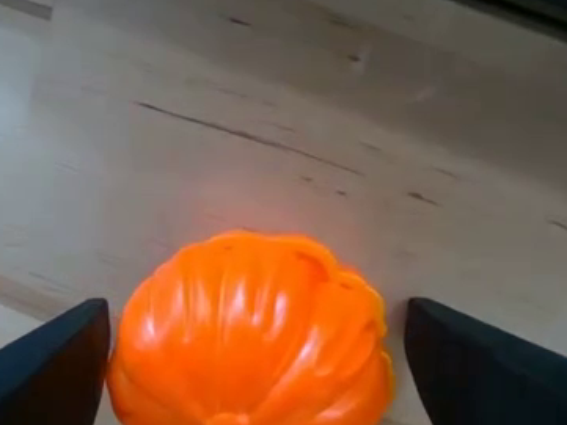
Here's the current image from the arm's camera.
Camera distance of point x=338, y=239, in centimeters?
11.0
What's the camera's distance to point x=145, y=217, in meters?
0.109
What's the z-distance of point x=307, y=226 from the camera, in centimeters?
10.9
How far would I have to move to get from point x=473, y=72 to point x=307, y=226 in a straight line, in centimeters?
4.3
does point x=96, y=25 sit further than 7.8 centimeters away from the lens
Yep
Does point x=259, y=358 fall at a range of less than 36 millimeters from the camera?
Nope
